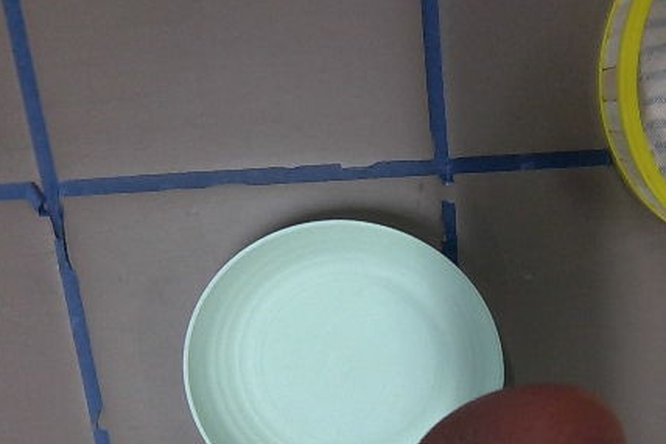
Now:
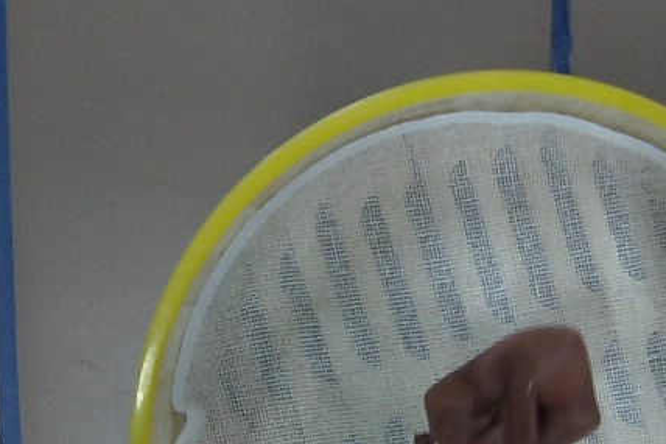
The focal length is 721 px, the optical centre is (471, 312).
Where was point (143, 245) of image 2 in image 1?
out of view
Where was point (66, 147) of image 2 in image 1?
out of view
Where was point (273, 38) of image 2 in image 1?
out of view
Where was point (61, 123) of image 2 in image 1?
out of view
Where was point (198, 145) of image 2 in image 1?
out of view
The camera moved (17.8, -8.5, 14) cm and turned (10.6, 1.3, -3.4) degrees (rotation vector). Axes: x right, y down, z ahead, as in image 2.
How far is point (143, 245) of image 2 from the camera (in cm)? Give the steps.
Same point in image 1: out of view, so can't triangulate
Depth ≈ 31.4 cm
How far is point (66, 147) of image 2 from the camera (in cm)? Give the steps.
Same point in image 1: out of view, so can't triangulate
Depth ≈ 30.9 cm
